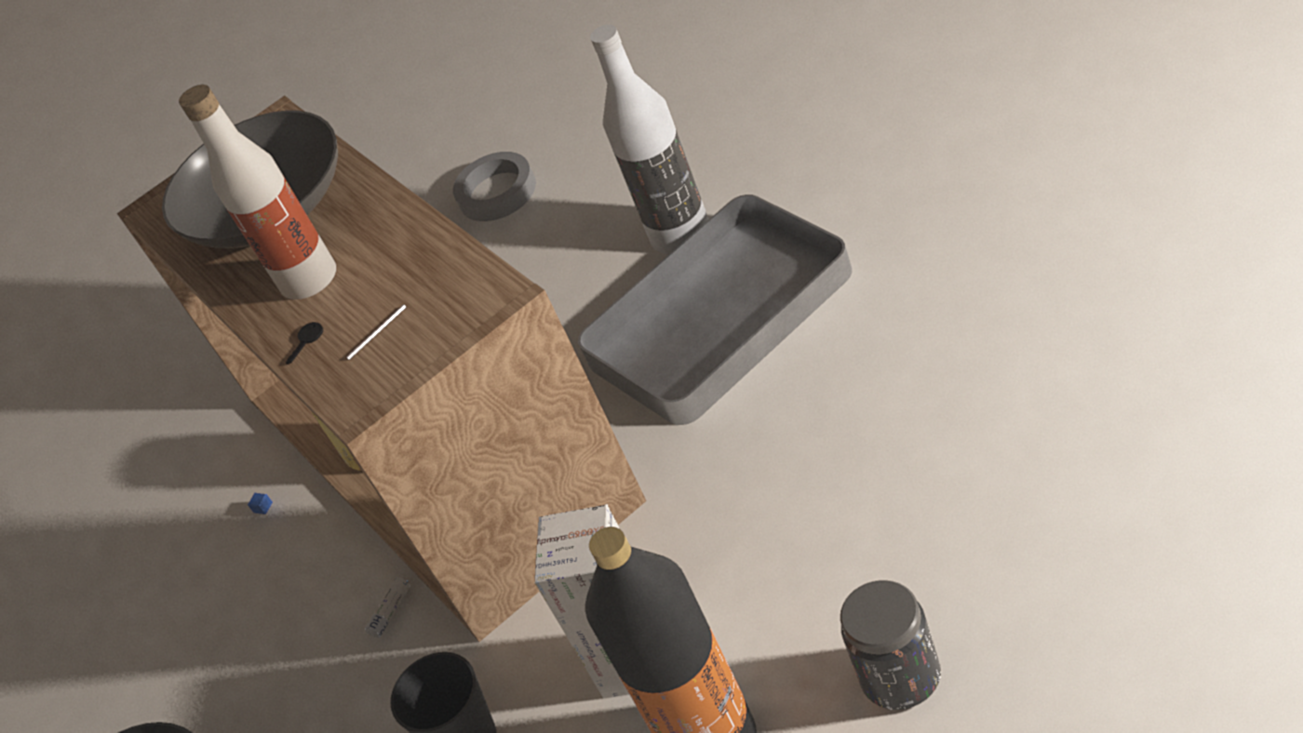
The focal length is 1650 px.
**Question:** In terms of depth, which comes first from the camera: the key seen at (306, 337) or the surface at (198, 81)? Use a full sentence.
**Answer:** Looking at the key seen at (306, 337) and the surface at (198, 81), what sits nearer the lens is the key seen at (306, 337).

**Question:** Determine the distance from the cup seen at (440, 697) to the tray seen at (715, 307). Roughly is fine. Use a full sentence.
**Answer:** Between the cup seen at (440, 697) and the tray seen at (715, 307), the distance is 0.6 m.

**Question:** depth of the tray seen at (715, 307)
Roughly is fine. Use a full sentence.
**Answer:** Seen from the camera, the tray seen at (715, 307) lies at a depth of 1.9 m.

**Question:** Does the surface at (30, 713) lie farther from the camera than the surface at (732, 711)? Yes or no?
**Answer:** Yes

**Question:** Which of the two, the surface at (501, 568) or the surface at (487, 237), is further from the camera? Use a full sentence.
**Answer:** Between the surface at (501, 568) and the surface at (487, 237), the one lying at greater depth is the surface at (487, 237).

**Question:** So which is further, the surface at (517, 194) or the cup seen at (440, 697)? Use a full sentence.
**Answer:** In terms of distance to the camera, between the surface at (517, 194) and the cup seen at (440, 697) the larger belongs to the surface at (517, 194).

**Question:** Depth reading at the surface at (136, 274)? Roughly is fine. Use a full sentence.
**Answer:** The surface at (136, 274) is at a depth of 2.3 m.

